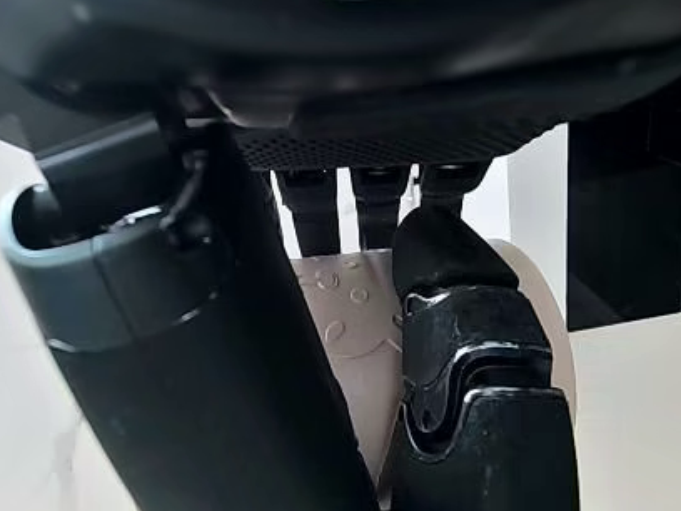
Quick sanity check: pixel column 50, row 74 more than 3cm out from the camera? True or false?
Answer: True.
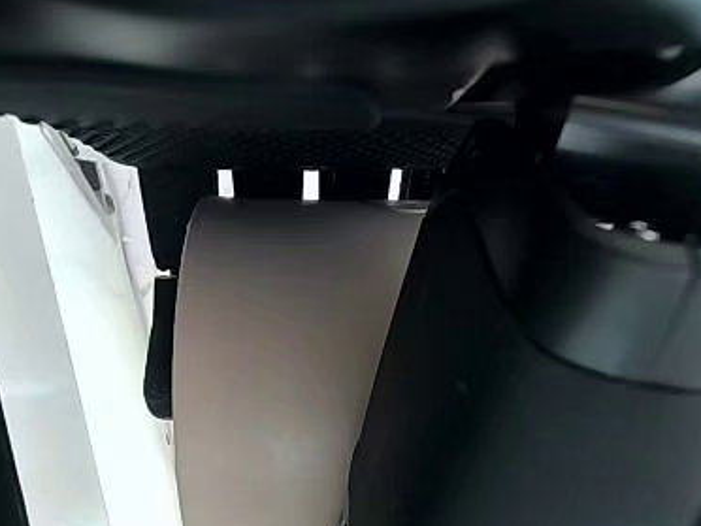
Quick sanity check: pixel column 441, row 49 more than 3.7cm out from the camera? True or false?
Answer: True.
